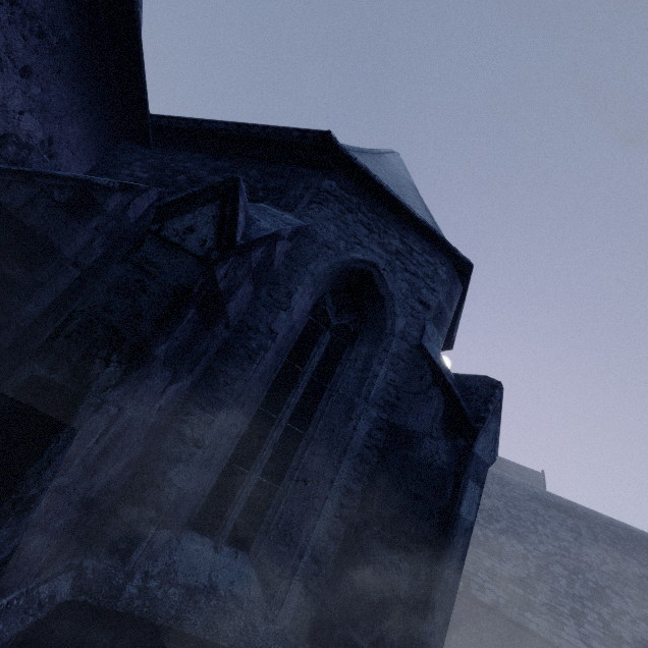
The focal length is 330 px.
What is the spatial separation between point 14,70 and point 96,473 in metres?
4.53

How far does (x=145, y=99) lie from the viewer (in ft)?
15.6

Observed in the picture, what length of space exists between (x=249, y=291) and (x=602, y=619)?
18.3 meters

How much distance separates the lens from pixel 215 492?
343 centimetres

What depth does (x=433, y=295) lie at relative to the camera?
468 centimetres

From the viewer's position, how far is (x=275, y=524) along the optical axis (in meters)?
3.50

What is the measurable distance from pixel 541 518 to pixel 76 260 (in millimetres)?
21828

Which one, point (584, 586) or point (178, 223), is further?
point (584, 586)

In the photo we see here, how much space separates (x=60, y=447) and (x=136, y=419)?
2.02ft

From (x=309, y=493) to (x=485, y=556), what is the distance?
49.0ft

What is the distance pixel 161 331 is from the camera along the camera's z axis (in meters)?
2.06

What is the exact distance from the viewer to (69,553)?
2.38m

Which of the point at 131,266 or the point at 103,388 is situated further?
the point at 131,266

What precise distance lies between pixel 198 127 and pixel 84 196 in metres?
2.08

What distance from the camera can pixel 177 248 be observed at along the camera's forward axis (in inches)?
88.2

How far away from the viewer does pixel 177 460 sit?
2976mm

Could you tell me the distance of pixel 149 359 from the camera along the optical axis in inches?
82.2

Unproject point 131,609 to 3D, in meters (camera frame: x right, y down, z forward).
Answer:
(-1.47, 2.19, 2.50)

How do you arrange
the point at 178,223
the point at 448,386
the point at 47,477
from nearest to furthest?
the point at 47,477
the point at 178,223
the point at 448,386

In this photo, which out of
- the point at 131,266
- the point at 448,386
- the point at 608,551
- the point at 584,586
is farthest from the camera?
the point at 608,551

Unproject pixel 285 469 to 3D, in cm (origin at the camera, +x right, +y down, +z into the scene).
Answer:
(-45, 170, 381)

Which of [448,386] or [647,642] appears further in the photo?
[647,642]

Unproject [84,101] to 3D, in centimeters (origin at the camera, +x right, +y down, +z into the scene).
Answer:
(-346, -322, 473)
